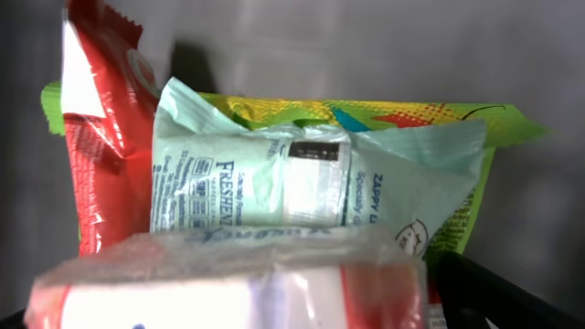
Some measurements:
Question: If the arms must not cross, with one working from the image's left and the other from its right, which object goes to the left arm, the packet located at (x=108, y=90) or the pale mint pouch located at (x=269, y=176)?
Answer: the packet

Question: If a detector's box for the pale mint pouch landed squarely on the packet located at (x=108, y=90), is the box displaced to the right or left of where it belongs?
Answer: left

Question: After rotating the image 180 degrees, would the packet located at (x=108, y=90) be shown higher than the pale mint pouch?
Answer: no

